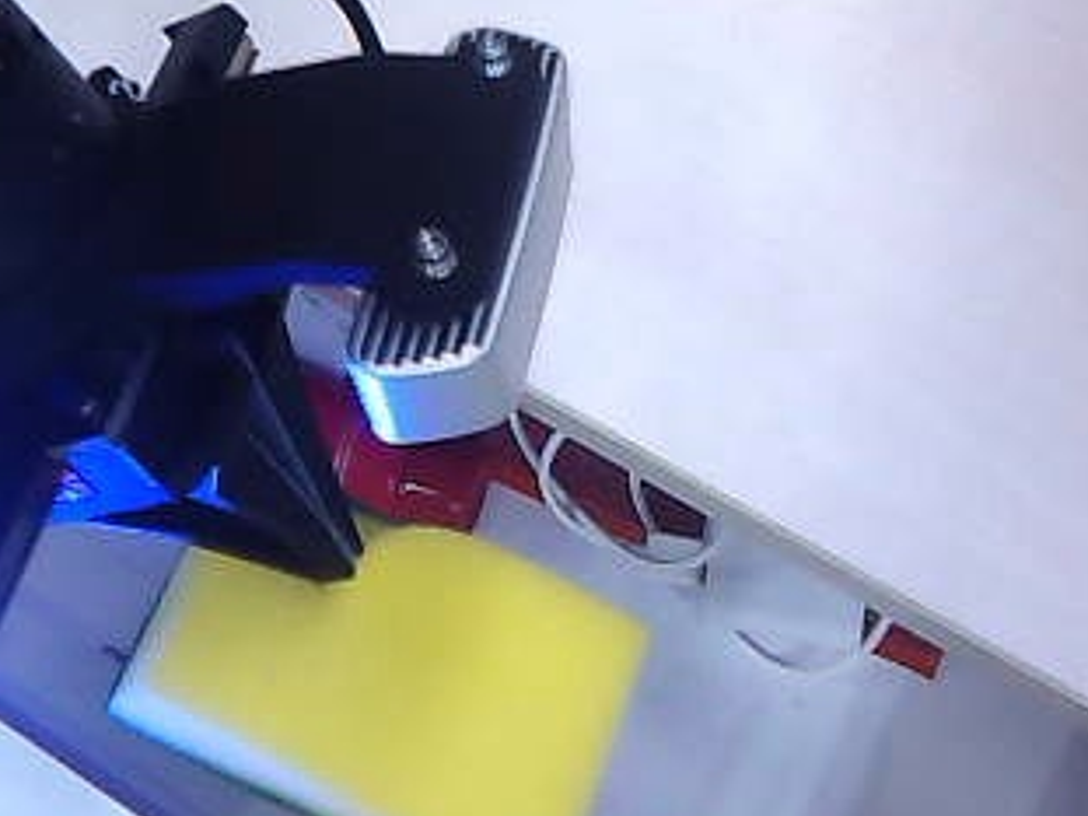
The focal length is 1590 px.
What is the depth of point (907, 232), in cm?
36.8
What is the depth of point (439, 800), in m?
0.337
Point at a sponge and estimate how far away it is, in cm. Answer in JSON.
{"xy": [400, 705], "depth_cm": 34.1}
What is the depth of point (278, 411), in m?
0.315
